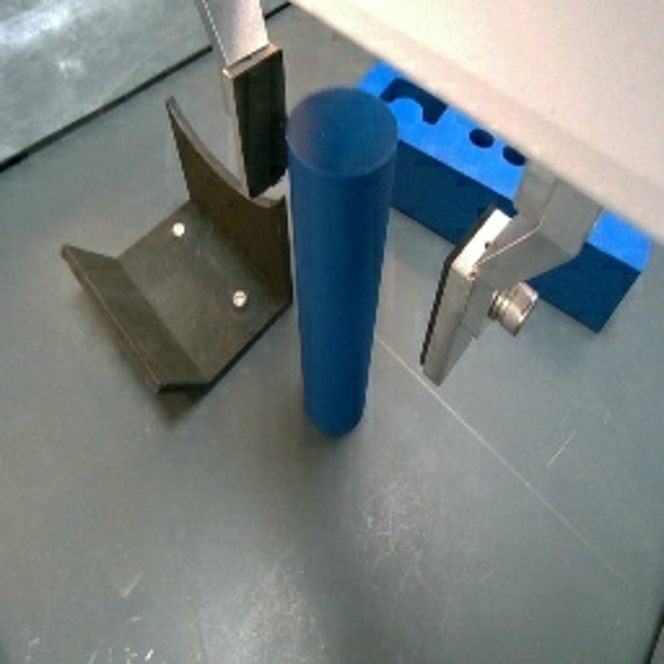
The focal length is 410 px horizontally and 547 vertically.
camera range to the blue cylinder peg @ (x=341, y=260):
159 mm.
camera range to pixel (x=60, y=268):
314 mm.
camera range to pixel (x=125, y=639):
204 mm.
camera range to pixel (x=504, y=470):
243 mm.
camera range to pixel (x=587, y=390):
266 mm.
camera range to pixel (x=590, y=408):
261 mm.
